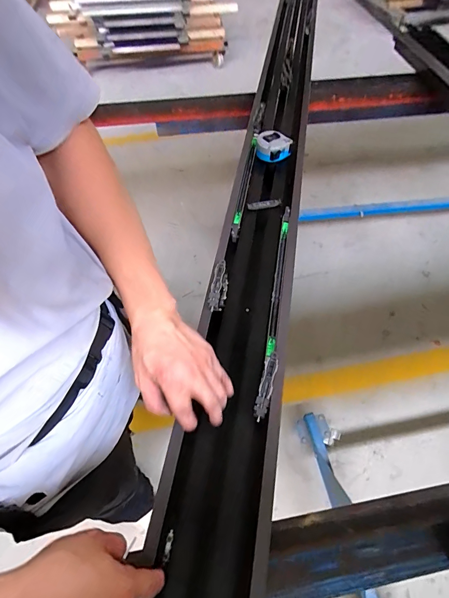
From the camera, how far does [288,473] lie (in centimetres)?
120.8

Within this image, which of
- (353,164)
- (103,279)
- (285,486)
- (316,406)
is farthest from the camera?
(353,164)

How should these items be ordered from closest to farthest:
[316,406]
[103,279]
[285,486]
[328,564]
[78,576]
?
[78,576] → [103,279] → [328,564] → [285,486] → [316,406]

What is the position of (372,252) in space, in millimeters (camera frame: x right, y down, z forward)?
(756, -238, 1722)

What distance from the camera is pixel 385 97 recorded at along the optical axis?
3.165ft

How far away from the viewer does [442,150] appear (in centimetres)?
190.6

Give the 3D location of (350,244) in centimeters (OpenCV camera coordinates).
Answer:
(64.8, -27.9, 173.3)

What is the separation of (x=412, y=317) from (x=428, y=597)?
1.027 meters

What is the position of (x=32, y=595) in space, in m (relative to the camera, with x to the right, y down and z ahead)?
(-0.155, 0.240, 0.273)

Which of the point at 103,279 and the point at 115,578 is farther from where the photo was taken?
the point at 103,279

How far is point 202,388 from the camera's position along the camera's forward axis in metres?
0.381

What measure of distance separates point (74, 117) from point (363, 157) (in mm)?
2133

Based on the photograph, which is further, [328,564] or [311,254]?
[311,254]

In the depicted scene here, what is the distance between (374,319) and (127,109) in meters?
1.336

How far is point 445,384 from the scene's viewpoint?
1.353 m

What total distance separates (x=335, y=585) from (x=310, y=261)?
4.656 feet

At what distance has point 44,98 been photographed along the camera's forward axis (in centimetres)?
30.4

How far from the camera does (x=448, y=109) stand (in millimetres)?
954

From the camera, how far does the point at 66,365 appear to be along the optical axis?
0.313m

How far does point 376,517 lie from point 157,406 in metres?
0.313

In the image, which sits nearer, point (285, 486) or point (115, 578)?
point (115, 578)

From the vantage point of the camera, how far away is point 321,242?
66.30 inches

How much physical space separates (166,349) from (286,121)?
0.862 metres
